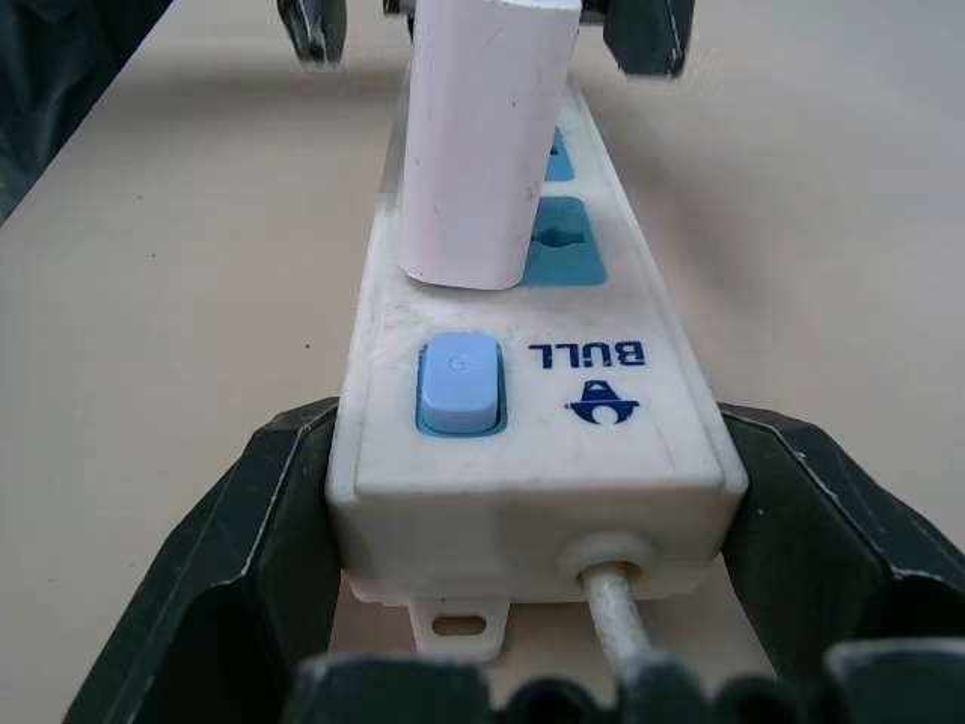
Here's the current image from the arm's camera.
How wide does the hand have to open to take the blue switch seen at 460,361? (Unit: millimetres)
11 millimetres

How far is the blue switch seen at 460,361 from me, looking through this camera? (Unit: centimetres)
8.5 centimetres

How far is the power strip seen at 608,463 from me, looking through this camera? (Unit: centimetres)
7.7 centimetres

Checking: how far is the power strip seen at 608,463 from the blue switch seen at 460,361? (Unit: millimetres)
25 millimetres

